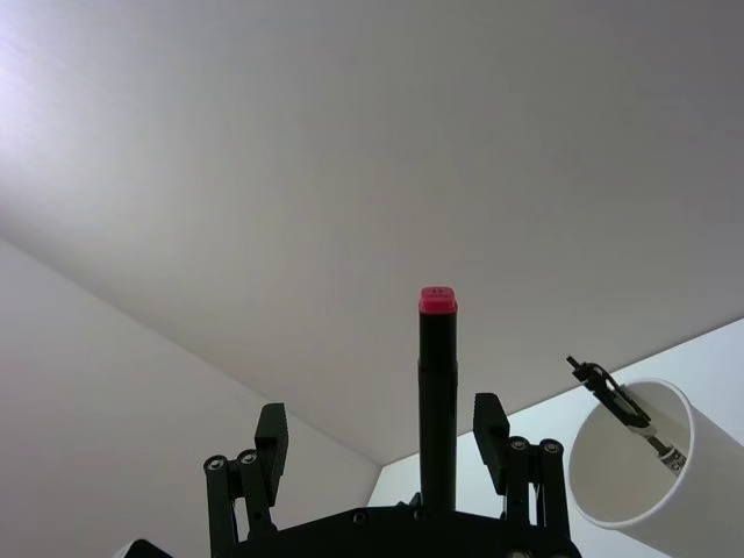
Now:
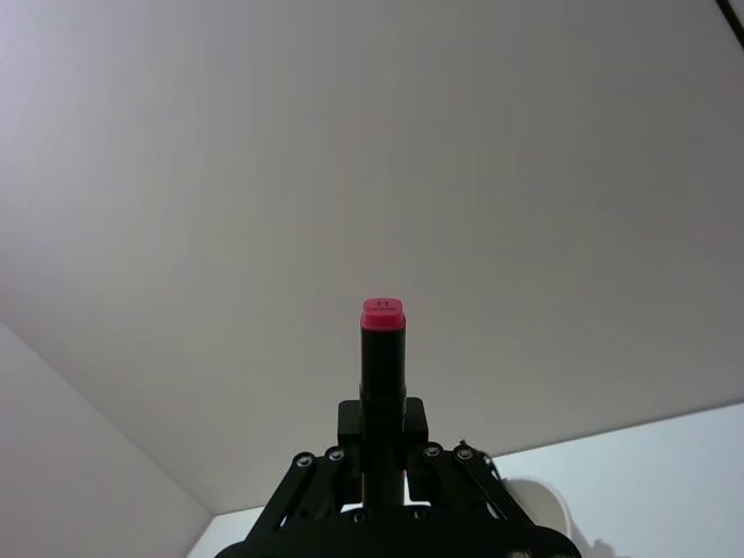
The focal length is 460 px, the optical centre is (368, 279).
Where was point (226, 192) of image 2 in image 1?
[296, 185]
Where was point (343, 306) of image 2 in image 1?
[431, 257]
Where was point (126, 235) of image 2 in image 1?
[230, 247]
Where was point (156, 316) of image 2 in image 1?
[276, 309]
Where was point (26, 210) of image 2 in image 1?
[152, 250]
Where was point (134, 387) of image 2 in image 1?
[279, 373]
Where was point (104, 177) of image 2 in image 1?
[197, 204]
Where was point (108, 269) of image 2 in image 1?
[227, 279]
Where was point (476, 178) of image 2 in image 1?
[519, 96]
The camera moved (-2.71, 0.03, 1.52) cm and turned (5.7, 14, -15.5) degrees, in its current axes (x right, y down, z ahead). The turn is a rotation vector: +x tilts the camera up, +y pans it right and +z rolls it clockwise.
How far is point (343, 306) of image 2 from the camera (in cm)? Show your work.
Match in image 1: (431, 257)
Lens distortion: small
Corrected for the turn = (431, 257) rotated by (-5.7, -14, 15.5) degrees = (317, 305)
Shift in x = 317 - 343 = -26 px
Pixels from centre = 317 - 368 = -51 px
Depth = (focal length · move right - pixels from centre · move ahead) / shift = (460 · (-2.71) - (-51) · 1.52) / (-26) = (-1246.6 - (-77.52)) / (-26) = -1169.08 / (-26) = 45.0 cm
